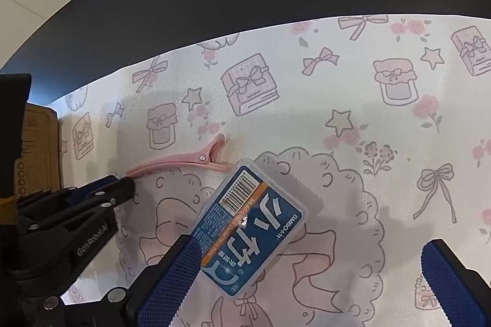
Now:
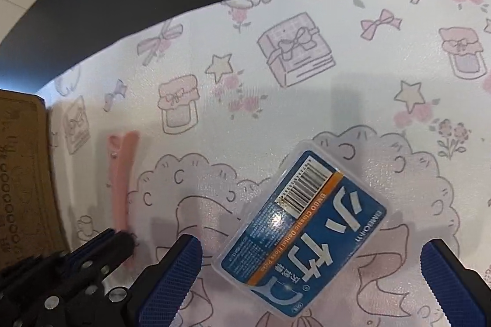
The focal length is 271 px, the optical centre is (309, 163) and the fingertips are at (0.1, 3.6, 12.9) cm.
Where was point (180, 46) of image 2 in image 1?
[164, 79]
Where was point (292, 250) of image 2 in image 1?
[230, 240]
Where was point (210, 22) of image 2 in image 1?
[188, 60]
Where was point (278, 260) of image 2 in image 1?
[220, 247]
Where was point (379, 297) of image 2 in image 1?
[312, 292]
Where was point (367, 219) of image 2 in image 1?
[286, 220]
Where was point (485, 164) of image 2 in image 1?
[411, 181]
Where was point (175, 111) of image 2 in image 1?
[159, 131]
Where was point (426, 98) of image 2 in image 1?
[355, 123]
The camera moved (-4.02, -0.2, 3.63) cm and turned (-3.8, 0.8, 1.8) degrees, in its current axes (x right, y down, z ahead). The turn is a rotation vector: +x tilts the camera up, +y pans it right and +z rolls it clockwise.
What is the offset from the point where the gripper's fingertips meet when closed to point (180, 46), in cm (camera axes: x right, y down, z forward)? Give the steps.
Match in image 1: (164, 79)
Lens distortion: too large to triangulate
Estimated depth ≈ 14.9 cm
Right of the camera ≈ -8.4 cm
Down from the camera ≈ -7.6 cm
From the fingertips = (right, down, depth) − fingertips = (-8.4, -7.6, 14.9) − (0.1, 3.6, 12.9) = (-8.5, -11.2, 2.0) cm
Would closing now pinch that exact spot? no
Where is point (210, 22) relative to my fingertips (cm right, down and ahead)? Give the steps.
Match in image 1: (188, 60)
Lens distortion: too large to triangulate
Estimated depth ≈ 14.8 cm
Right of the camera ≈ -6.3 cm
Down from the camera ≈ -9.0 cm
From the fingertips = (right, down, depth) − fingertips = (-6.3, -9.0, 14.8) − (0.1, 3.6, 12.9) = (-6.4, -12.6, 1.9) cm
Would closing now pinch that exact spot? no
